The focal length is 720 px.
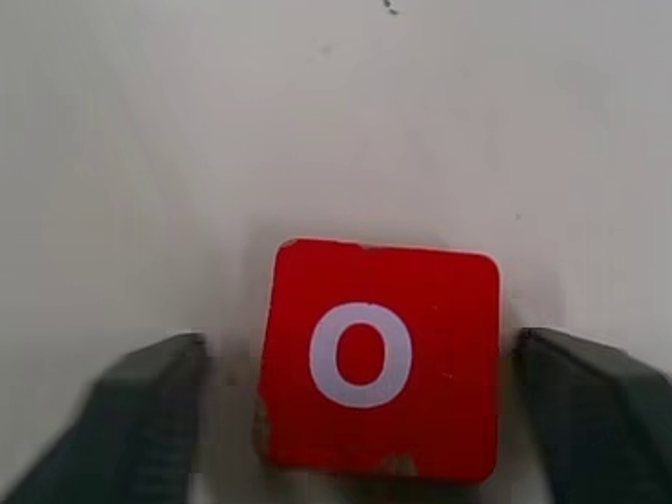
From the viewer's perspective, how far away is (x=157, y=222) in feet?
0.37

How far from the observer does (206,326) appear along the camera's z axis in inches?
4.25

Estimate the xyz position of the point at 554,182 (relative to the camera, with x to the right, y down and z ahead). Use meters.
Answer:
(0.035, -0.011, 0.118)

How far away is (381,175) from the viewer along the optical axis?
11.7 centimetres

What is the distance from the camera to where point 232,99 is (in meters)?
0.12

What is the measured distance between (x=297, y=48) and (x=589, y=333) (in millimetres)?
66

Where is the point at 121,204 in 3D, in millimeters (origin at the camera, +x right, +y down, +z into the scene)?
(-33, -7, 112)

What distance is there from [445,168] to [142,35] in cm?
5.5

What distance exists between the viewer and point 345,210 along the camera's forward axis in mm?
115

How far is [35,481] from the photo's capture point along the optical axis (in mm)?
66

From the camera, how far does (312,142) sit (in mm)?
117

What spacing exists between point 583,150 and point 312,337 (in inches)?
2.25

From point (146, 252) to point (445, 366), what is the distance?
4.8cm

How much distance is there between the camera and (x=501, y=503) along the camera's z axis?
0.10m

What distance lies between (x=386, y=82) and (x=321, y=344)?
0.05 meters

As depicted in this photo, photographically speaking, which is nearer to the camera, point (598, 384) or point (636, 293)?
point (598, 384)

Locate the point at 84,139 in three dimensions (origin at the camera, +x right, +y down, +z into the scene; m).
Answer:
(-0.040, -0.018, 0.115)

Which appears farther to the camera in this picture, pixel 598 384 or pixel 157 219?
pixel 157 219

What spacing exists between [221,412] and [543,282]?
0.175ft

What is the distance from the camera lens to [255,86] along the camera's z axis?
0.392 ft
